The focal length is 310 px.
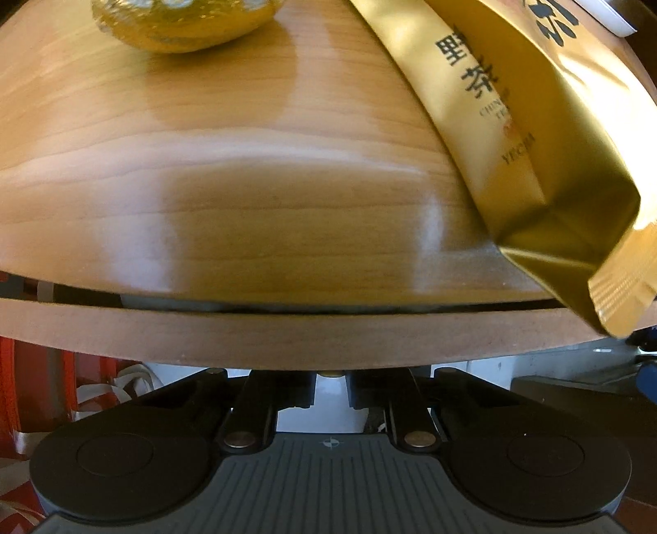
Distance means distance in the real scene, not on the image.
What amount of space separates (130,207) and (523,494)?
94 mm

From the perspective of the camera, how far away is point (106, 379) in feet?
1.04

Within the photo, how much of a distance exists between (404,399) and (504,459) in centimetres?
3.2

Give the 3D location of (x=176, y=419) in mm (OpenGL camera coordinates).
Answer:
(-35, -33, -58)

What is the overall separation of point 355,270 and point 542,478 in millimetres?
56

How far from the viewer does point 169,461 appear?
0.149 feet

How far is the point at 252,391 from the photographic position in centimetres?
7.6

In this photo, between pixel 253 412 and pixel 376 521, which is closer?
pixel 376 521

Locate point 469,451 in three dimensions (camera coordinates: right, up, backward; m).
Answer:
(0.028, -0.035, -0.050)

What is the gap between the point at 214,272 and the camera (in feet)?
0.18

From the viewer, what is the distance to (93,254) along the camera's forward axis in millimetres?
53

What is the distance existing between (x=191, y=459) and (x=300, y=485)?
2.2 centimetres

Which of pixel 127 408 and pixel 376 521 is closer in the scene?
pixel 376 521

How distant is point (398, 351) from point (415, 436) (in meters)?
0.02

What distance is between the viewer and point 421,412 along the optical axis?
67 mm

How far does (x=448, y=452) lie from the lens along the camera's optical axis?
5.2cm

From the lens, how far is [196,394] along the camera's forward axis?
2.84 inches

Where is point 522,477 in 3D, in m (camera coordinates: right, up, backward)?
(0.035, -0.037, -0.039)

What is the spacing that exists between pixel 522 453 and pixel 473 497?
0.02 meters

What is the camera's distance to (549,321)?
60mm
